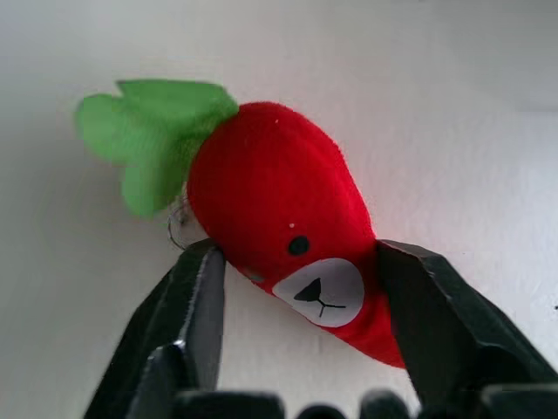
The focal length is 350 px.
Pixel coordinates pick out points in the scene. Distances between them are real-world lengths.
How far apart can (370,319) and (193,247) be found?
0.177 feet

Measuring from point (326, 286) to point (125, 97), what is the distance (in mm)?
74

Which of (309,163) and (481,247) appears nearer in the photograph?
(309,163)

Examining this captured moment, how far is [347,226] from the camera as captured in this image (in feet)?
0.296

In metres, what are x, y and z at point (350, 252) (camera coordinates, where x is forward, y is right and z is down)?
(0.093, 0.021, 0.012)

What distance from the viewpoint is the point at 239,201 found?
0.282 ft

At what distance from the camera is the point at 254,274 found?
9.2 centimetres

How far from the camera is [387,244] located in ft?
0.310

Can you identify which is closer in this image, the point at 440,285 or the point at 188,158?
the point at 440,285

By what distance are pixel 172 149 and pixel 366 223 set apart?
0.056 meters

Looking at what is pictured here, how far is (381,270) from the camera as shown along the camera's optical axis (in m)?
0.097

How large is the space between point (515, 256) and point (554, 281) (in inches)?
0.63

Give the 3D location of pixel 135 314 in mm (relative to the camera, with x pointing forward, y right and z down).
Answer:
(65, -26, 20)

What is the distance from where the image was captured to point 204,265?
78 millimetres

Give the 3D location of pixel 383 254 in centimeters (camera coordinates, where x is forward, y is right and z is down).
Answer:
(9.5, 3.0, 1.2)

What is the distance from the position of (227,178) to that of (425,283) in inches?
2.02

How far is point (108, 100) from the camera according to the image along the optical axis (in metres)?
0.088

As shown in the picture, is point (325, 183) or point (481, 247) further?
point (481, 247)

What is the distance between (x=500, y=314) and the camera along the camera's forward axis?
6.4 centimetres

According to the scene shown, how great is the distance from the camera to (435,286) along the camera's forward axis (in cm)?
7.0

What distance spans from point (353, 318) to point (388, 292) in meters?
0.013
